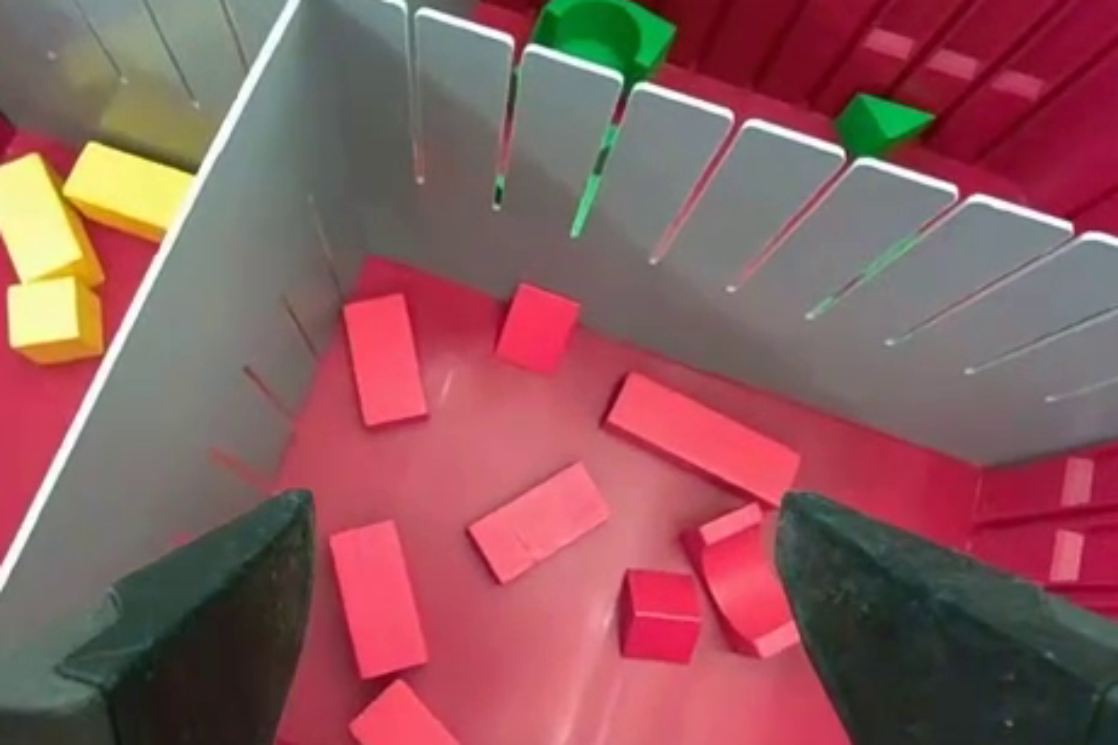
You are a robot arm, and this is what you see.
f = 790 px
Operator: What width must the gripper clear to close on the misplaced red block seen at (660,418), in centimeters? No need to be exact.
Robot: It measures about 3 centimeters.
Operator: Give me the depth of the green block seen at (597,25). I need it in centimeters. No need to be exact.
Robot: 40 centimeters.
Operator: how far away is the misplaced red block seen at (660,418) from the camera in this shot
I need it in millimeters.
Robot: The camera is 374 millimeters from the misplaced red block seen at (660,418).
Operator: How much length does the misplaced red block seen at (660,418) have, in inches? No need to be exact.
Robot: Roughly 4 inches.
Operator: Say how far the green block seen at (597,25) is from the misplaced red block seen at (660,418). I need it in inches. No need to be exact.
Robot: Around 8 inches.
